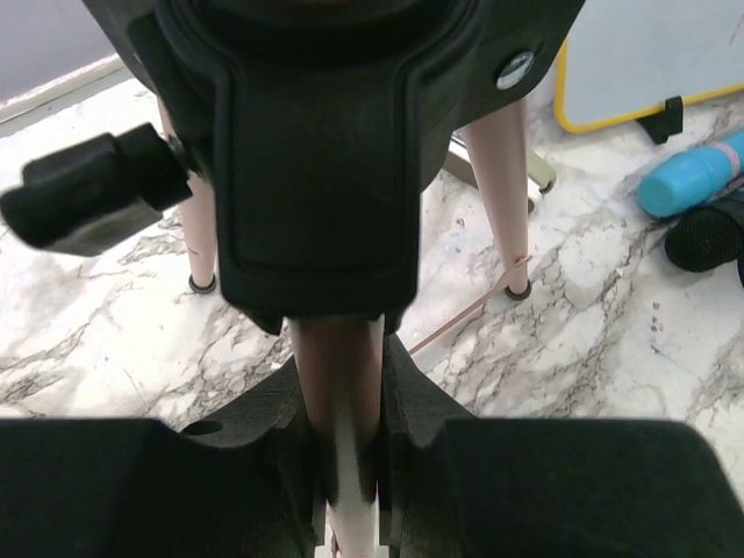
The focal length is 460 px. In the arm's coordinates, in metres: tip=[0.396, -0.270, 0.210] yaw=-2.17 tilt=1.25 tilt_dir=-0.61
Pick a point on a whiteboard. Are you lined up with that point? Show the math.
Whiteboard: pixel (631, 55)
Spot straight below the gripper: (355, 342)
Offset right in the picture ≈ 0.212 m
Offset up in the picture ≈ 0.262 m
Picture right, in the arm's axes = (cos(yaw), sin(yaw)) = (cos(-2.17), sin(-2.17)) = (-0.564, -0.826)
Picture up, in the arm's axes = (-sin(yaw), cos(yaw)) = (0.826, -0.564)
Move = offset right · picture right + offset up · picture up = 0.212 · (-0.564, -0.826) + 0.262 · (0.826, -0.564) = (0.097, -0.323) m
New position = tip + move = (0.396, -0.270) + (0.097, -0.323) = (0.493, -0.593) m
Length of the move = √(0.097² + (-0.323)²) = 0.337 m
Lined up (within 0.02 m)? 0.337 ≥ 0.02, so no
